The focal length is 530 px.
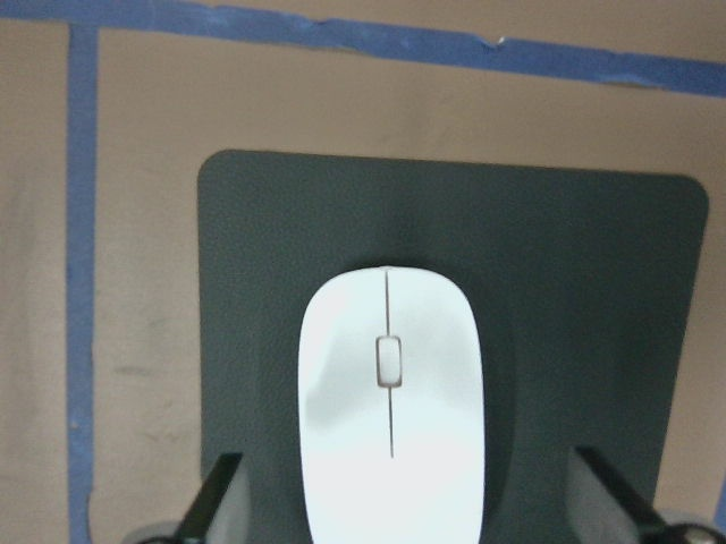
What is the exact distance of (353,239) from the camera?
0.576 ft

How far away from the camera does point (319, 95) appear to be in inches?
6.58

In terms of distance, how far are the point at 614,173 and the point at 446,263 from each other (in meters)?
0.060

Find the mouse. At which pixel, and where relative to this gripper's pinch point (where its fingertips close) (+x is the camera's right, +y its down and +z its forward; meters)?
[391,398], offset (-0.004, -0.019, 0.001)

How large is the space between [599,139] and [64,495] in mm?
231

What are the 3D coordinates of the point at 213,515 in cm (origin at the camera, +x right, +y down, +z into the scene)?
(-3.3, 5.3, 11.4)

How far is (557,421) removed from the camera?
7.27 inches

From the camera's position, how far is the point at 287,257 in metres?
0.178

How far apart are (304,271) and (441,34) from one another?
3.41 inches

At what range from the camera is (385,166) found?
0.559ft

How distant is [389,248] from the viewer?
17.6cm

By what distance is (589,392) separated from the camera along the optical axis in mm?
182

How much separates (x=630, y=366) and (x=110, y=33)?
202 millimetres

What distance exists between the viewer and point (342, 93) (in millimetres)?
167

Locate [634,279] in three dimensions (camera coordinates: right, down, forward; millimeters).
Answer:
(89, 2, 174)
